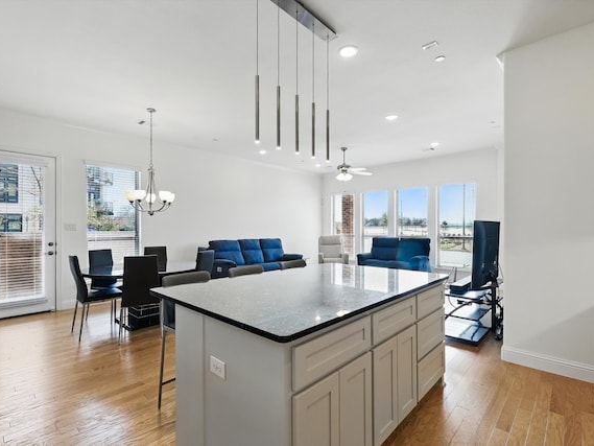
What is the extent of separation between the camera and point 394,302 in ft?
6.16

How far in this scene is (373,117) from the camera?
4.59 meters

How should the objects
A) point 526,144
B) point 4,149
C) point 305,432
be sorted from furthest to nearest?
point 4,149 → point 526,144 → point 305,432

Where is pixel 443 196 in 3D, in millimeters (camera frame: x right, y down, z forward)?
(3400, -611, 7337)

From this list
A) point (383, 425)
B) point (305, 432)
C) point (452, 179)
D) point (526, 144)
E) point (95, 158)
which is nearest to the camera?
point (305, 432)

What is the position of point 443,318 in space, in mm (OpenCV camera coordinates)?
(1174, 762, 2534)

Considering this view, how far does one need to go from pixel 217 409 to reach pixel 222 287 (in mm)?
762

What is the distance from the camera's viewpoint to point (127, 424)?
2.06m

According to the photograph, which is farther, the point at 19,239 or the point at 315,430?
the point at 19,239

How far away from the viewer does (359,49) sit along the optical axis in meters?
2.82

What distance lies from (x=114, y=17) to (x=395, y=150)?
5.52m

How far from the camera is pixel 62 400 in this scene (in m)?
2.34

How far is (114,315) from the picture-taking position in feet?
14.2

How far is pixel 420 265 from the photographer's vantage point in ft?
21.0

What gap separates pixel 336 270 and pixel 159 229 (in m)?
4.14

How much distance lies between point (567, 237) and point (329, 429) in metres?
2.57

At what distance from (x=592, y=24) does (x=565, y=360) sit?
2728 millimetres

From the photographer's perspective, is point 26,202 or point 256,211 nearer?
point 26,202

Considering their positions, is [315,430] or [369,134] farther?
[369,134]

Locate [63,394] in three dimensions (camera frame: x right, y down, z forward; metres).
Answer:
(-1.81, 1.32, 2.42)

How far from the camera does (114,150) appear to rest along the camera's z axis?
535cm

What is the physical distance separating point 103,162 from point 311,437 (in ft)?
17.9

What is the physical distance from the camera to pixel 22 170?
14.8 feet
